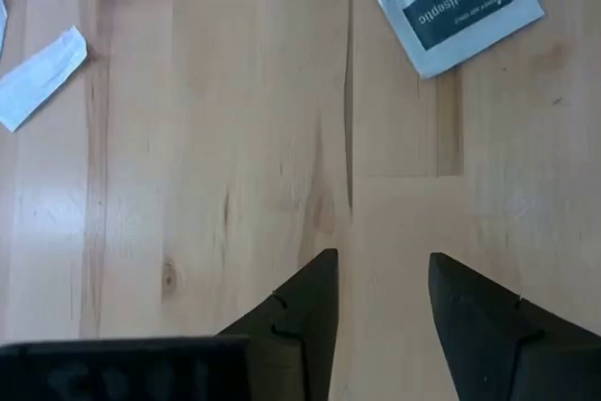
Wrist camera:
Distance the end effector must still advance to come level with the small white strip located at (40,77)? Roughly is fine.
I'd say 9 cm.
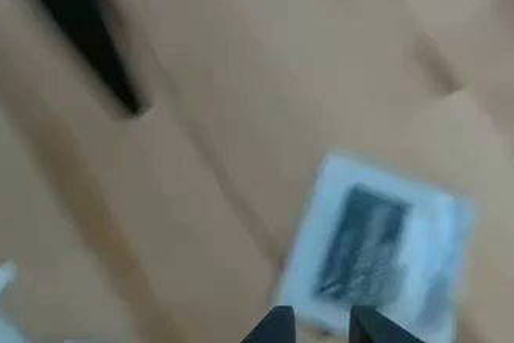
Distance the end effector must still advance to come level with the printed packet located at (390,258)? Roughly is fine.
I'd say 5 cm.
